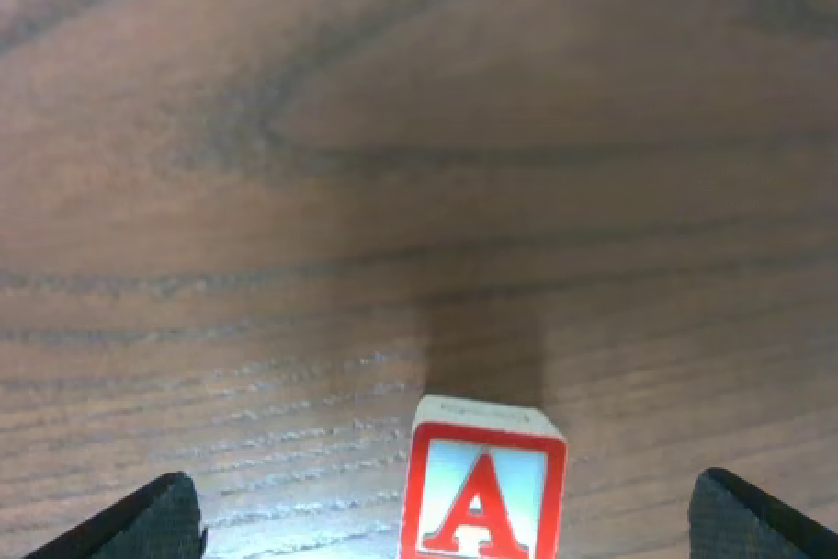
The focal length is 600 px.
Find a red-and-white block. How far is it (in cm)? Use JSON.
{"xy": [487, 462], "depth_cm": 10.8}
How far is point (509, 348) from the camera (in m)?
0.142
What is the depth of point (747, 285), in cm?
14.2
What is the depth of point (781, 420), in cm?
14.2
